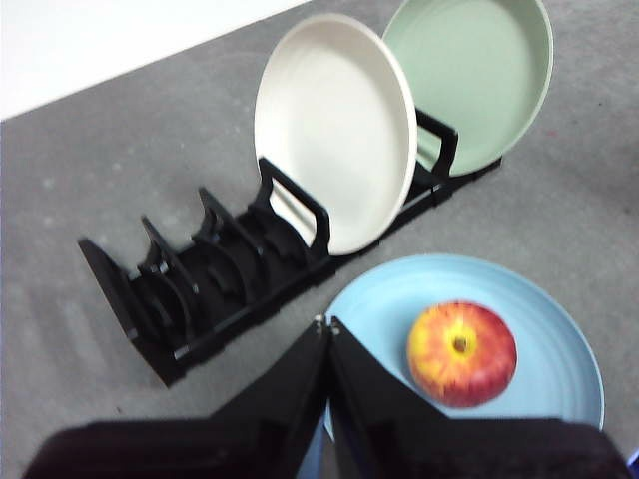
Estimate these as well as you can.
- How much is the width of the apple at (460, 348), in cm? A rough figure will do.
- 7 centimetres wide.
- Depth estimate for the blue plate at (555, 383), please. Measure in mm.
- Close to 331 millimetres.
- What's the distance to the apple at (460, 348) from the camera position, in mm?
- Roughly 301 millimetres from the viewpoint.
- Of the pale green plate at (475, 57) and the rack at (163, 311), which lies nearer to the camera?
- the rack
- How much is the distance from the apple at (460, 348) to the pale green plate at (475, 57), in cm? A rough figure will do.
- I get 30 centimetres.
